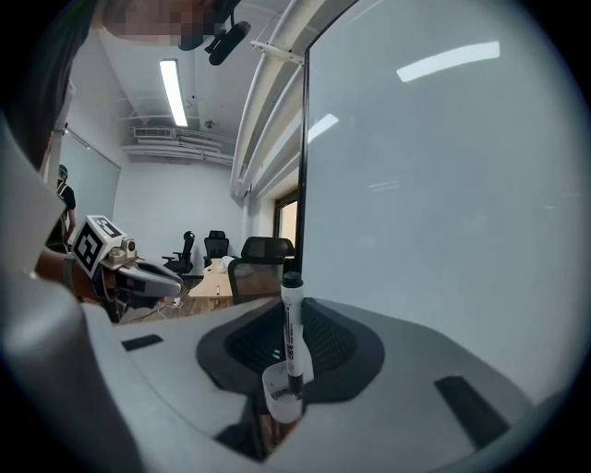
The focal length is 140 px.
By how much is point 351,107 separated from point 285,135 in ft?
4.05

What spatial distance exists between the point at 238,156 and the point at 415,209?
170.6 cm

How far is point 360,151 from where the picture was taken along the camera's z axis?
11.8 centimetres

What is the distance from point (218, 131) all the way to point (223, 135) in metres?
0.14

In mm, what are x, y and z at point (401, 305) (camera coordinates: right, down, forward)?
(78, 53, 82)

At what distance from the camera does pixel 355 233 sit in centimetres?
12.4

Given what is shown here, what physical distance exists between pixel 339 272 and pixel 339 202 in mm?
74

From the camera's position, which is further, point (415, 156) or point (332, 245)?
point (332, 245)

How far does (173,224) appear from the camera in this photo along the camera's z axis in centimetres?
239.6

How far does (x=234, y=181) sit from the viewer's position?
218.4 cm

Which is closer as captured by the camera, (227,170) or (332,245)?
(332,245)

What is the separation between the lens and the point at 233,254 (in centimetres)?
294.9

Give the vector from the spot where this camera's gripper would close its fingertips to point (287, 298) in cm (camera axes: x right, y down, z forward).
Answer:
(0.1, -0.2, -0.4)

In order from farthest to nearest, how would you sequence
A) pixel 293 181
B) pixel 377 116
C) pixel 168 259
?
1. pixel 168 259
2. pixel 293 181
3. pixel 377 116

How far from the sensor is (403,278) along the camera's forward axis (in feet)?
0.28

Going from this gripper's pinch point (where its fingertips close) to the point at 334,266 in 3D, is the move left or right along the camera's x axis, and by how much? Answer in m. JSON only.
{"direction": "right", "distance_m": 0.049}

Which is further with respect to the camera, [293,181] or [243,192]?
[243,192]

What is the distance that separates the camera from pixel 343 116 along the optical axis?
133mm

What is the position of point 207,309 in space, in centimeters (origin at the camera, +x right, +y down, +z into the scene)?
(-67.8, 58.4, 89.6)

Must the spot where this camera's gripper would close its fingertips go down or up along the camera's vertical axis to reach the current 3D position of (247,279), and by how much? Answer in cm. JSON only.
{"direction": "down", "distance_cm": 25.6}

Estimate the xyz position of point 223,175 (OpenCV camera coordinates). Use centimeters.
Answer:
(-164.8, -134.5, 288.9)

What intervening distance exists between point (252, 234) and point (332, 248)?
275.4 centimetres

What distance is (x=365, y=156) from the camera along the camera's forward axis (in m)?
0.11

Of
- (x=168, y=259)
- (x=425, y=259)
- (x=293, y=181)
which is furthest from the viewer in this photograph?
(x=168, y=259)

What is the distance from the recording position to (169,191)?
7.712 feet

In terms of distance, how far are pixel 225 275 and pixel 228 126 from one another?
2.55m

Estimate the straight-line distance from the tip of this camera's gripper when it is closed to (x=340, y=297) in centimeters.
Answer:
6.2
